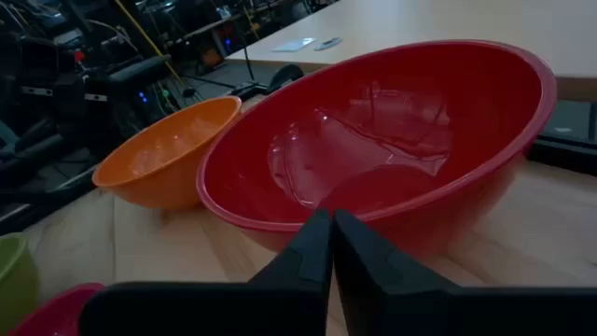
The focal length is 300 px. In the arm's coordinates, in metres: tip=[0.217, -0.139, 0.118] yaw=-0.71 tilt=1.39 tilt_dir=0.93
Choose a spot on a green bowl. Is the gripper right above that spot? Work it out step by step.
Green bowl: pixel (20, 278)
Where the gripper would land: below the image
Offset right in the image ≈ -0.358 m
Offset up in the image ≈ 0.127 m
Image right, in the arm's axes = (cos(yaw), sin(yaw)) = (cos(-0.71), sin(-0.71)) = (0.758, -0.652)
Image up, in the arm's axes = (-sin(yaw), cos(yaw)) = (0.652, 0.758)
Move = offset right * image right + offset up * image up = -0.358 * (0.758, -0.652) + 0.127 * (0.652, 0.758) = (-0.189, 0.330) m
Target = tip + move = (0.217, -0.139) + (-0.189, 0.330) = (0.028, 0.191) m
Length of the move = sqrt((-0.189)^2 + 0.330^2) = 0.380 m
Lined up (within 0.02 m)? 0.380 >= 0.02, so no
